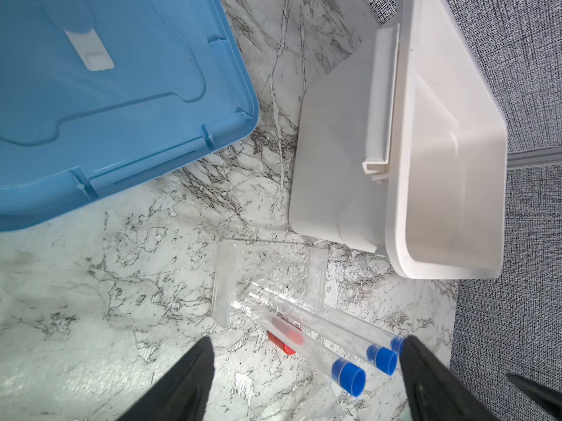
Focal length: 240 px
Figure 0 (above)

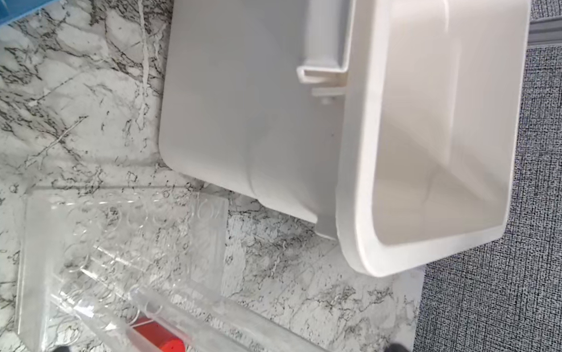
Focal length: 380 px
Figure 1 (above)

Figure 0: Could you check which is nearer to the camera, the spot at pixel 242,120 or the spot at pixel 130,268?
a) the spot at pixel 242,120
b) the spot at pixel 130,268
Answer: b) the spot at pixel 130,268
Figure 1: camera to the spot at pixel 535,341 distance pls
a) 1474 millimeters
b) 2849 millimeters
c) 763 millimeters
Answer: c) 763 millimeters
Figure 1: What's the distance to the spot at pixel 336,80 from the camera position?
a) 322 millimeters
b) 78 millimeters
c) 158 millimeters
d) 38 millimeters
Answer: c) 158 millimeters
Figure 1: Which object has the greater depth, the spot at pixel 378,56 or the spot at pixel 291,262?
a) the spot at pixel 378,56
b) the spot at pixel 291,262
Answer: b) the spot at pixel 291,262
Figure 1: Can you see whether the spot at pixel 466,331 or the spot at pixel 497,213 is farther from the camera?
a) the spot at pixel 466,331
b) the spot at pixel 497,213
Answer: a) the spot at pixel 466,331
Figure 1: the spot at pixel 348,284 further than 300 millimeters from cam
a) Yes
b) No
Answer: a) Yes
